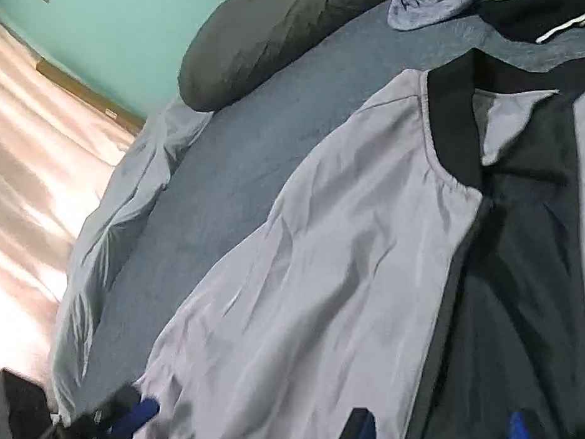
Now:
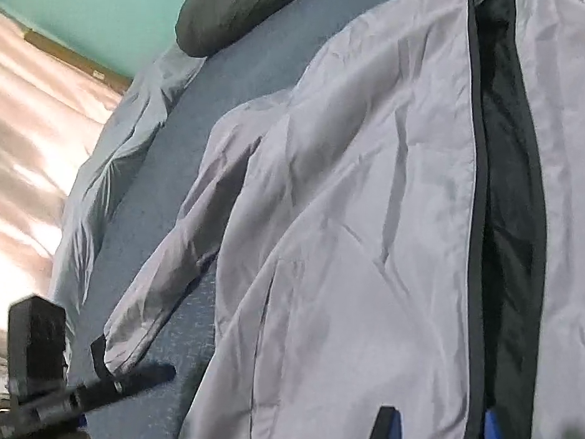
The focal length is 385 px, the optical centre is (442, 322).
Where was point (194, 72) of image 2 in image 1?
[199, 128]
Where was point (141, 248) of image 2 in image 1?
[132, 354]
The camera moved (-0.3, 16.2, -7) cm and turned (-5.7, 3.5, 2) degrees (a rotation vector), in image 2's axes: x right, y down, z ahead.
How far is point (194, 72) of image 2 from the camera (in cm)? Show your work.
In image 1: (199, 128)
Lens distortion: too large to triangulate
Depth ~ 85.1 cm
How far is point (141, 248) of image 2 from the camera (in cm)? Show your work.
In image 1: (132, 354)
Lens distortion: too large to triangulate
Depth ~ 53.9 cm
